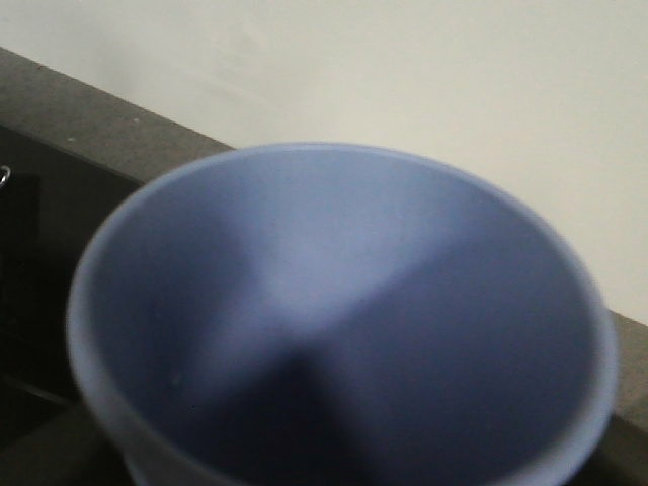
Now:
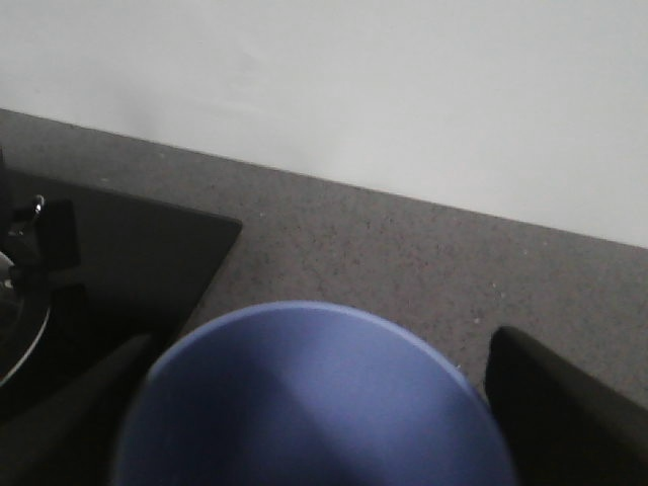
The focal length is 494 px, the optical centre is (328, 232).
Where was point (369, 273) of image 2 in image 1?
hidden
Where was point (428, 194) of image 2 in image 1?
hidden
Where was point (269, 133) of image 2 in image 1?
[254, 119]
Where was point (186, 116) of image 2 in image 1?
[169, 84]
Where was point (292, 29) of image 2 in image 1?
[299, 21]
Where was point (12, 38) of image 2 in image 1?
out of view
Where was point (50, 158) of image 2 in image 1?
[12, 102]
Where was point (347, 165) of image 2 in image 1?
hidden
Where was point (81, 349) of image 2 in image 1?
[28, 336]
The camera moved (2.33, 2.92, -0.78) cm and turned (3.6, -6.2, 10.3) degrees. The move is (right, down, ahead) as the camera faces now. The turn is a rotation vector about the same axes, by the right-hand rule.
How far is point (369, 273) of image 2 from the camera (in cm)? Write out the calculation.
Same point in image 1: hidden, so can't triangulate
Depth ≈ 37.4 cm
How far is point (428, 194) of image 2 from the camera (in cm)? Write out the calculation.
Same point in image 1: hidden, so can't triangulate
Depth ≈ 48.7 cm
